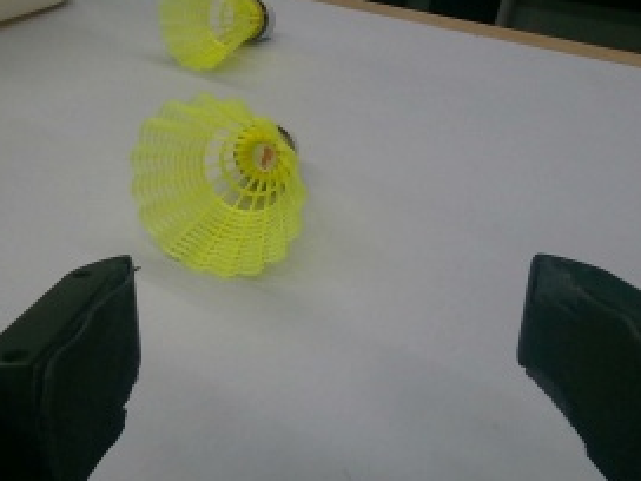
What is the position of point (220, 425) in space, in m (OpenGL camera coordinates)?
(-0.029, -0.053, -0.143)

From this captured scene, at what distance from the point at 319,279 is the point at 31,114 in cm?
19.5

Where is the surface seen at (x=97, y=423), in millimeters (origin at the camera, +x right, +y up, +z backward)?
(-33, -27, -72)

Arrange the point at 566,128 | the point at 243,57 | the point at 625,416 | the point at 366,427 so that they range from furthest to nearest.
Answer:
the point at 243,57, the point at 566,128, the point at 366,427, the point at 625,416

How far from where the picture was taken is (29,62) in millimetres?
320

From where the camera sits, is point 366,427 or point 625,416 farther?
point 366,427

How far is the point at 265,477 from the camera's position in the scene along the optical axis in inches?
5.25

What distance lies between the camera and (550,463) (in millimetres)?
144

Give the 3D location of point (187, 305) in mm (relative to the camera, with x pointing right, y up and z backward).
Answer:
(-47, -23, -176)

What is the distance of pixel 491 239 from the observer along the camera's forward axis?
0.218 metres

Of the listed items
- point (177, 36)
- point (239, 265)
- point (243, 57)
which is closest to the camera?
point (239, 265)

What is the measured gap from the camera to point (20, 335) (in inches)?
2.46

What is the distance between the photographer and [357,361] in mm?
165

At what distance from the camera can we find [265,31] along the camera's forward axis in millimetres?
364

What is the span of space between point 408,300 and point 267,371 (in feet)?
0.195

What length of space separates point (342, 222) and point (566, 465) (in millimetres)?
117

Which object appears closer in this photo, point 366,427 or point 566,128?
point 366,427

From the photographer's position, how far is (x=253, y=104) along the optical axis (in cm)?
29.6

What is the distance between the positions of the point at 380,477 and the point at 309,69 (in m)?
0.270

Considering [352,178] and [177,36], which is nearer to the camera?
[352,178]

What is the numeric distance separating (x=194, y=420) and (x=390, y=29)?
1.176 ft

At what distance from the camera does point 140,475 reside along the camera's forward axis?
130 millimetres
